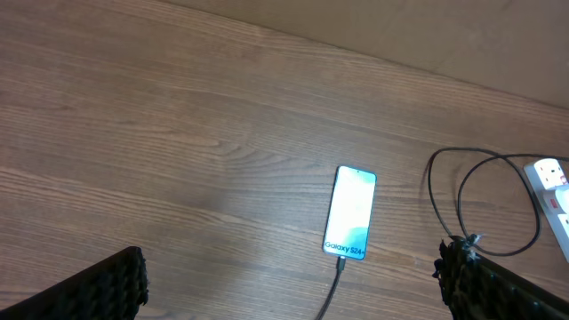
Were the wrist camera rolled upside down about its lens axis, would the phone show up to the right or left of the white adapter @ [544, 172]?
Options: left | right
right
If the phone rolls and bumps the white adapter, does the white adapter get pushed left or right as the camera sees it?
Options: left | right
right
